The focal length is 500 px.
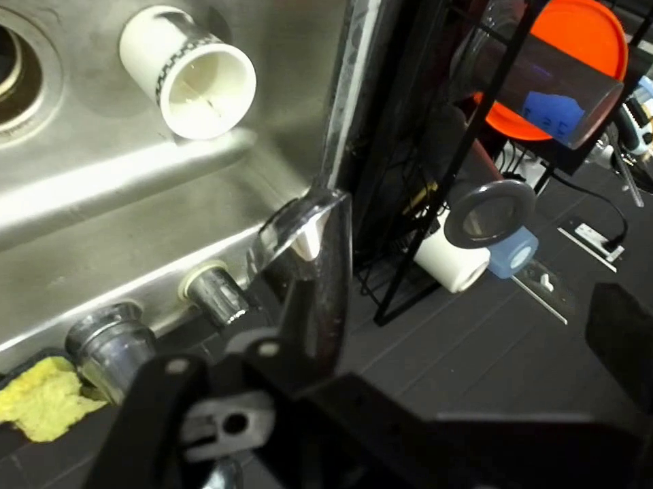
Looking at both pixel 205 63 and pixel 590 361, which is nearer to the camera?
pixel 205 63

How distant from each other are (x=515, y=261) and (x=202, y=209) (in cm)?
38.0

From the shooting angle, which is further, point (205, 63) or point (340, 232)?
point (205, 63)

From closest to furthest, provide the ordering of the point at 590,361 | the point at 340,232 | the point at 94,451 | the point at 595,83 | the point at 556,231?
the point at 340,232
the point at 595,83
the point at 94,451
the point at 590,361
the point at 556,231

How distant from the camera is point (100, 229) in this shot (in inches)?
18.45

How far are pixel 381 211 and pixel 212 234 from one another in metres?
0.197

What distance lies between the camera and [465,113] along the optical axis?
1.564 feet

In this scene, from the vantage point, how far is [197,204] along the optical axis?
1.649 ft

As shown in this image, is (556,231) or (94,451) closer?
(94,451)

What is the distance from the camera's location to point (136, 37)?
0.401m

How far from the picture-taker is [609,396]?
0.621 m

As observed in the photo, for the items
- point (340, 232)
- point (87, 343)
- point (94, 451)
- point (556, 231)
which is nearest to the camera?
point (340, 232)

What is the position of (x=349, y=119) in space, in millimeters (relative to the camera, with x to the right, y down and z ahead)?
(21, -116, 459)

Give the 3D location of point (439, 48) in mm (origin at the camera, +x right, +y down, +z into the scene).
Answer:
(97, -169, 425)

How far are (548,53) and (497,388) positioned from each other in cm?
39.9

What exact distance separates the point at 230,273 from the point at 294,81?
0.630 feet

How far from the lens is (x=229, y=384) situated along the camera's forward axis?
0.364ft

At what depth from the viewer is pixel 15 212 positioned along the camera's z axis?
447 mm

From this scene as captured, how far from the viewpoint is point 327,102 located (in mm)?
441

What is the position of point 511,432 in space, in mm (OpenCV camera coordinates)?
(33, 34, 88)

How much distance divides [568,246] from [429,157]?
447mm

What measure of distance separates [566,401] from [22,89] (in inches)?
25.71

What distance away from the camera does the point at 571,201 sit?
879 millimetres
